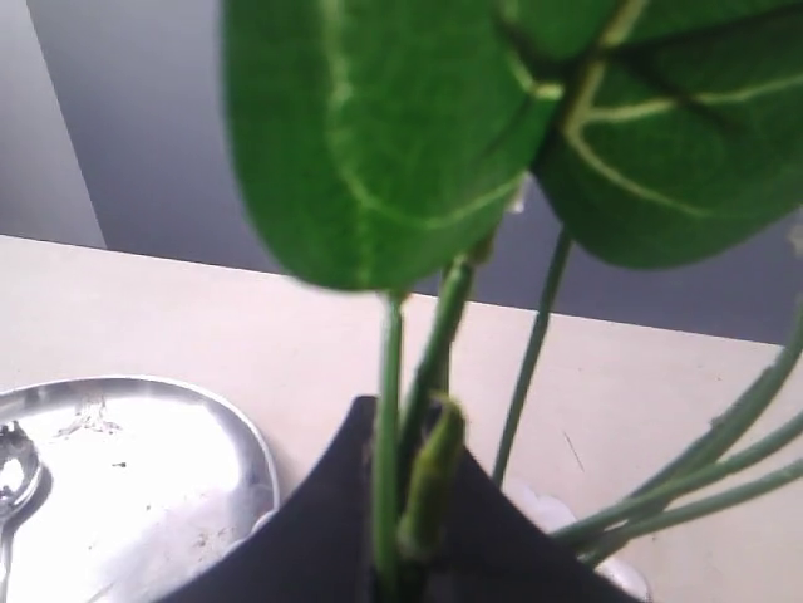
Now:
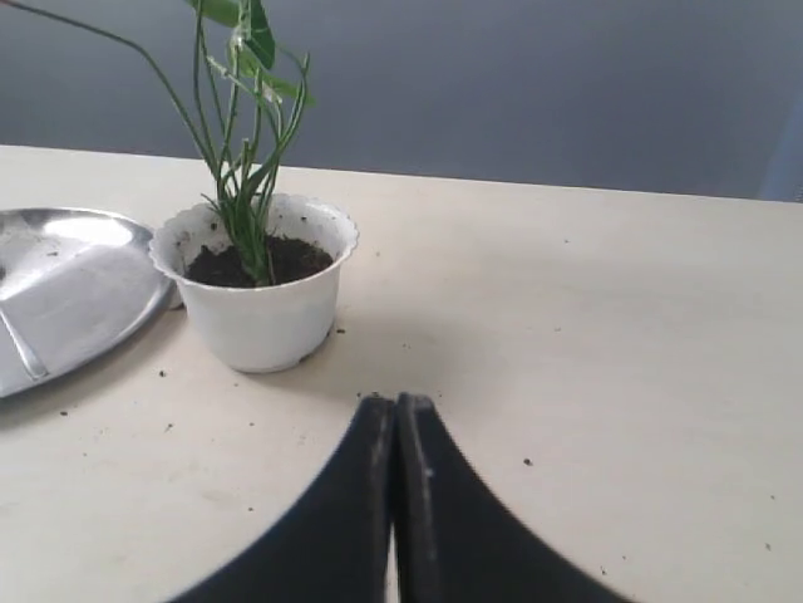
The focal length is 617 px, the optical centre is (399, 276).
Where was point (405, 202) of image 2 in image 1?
[676, 392]
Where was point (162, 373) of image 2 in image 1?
out of view
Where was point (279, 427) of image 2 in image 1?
out of view
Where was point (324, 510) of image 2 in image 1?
on the gripper
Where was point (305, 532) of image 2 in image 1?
on the gripper
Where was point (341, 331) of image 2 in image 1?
out of view
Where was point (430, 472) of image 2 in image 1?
on the gripper
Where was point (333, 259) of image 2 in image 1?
out of view
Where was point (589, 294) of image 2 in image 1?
out of view
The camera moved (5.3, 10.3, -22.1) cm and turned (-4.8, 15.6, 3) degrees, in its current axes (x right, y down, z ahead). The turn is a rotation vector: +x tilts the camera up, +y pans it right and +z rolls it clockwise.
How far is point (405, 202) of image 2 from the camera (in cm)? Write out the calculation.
In image 1: (676, 392)
Lens distortion: small
With the camera's turn undone = (676, 392) rotated by (4.8, -15.6, -3) degrees = (494, 323)
Disparity in y = 323 − 202 = 121 px
Pixels from centre = 323 − 276 = 47 px
Depth = (focal length × move down − pixels from centre × move ahead) / disparity = (617 × 10.3 − 47 × (-22.1)) / 121 = (6355.1 − (-1038.7)) / 121 = 7393.8 / 121 = 61.1 cm
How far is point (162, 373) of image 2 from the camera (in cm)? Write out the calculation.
In image 1: out of view, so can't triangulate
Depth ≈ 39.3 cm
